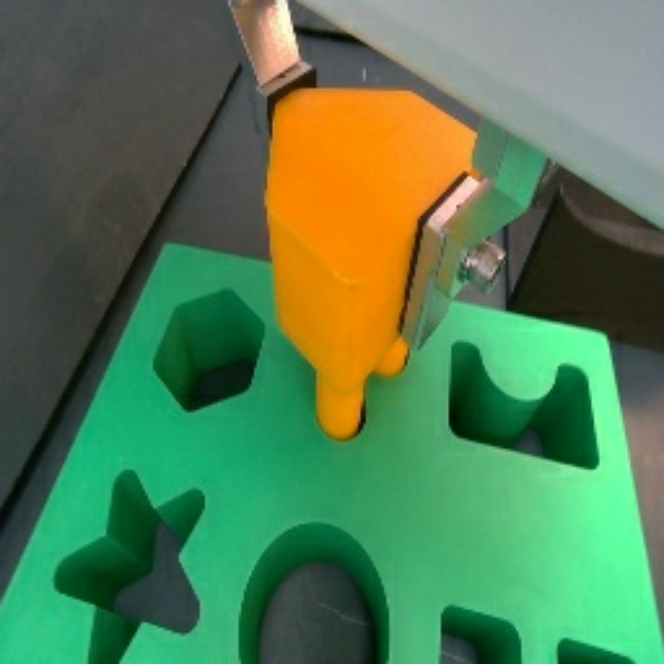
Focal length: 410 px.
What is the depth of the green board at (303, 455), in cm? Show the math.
Actual span: about 22.9 cm
Endpoints: (71, 455), (626, 455)
Span in pixels = 626 - 71 = 555 px
Depth = focal length * actual span / span in pixels = 410 * 22.9 / 555 = 16.9 cm
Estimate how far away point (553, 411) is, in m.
0.20
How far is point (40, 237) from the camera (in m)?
0.23
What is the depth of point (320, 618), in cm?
18.1
